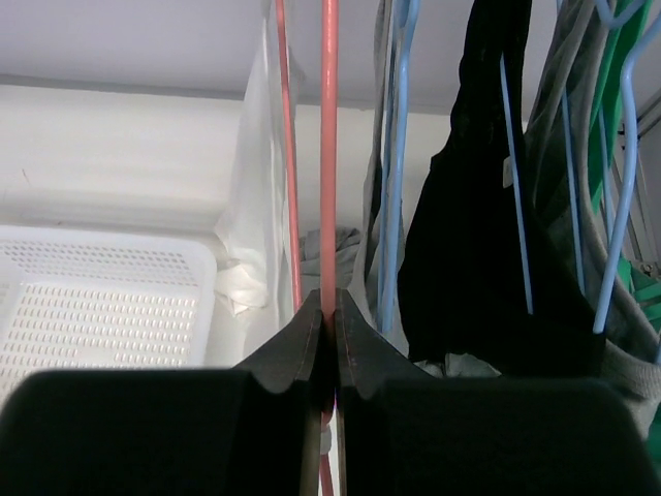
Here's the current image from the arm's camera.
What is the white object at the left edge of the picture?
A white plastic basket
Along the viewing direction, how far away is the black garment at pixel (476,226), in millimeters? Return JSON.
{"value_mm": 317}
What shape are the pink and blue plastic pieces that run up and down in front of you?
They are long, thin rods, and some of the blue ones are bent or curved.
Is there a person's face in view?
No, there isn't.
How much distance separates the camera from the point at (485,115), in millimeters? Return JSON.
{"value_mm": 304}
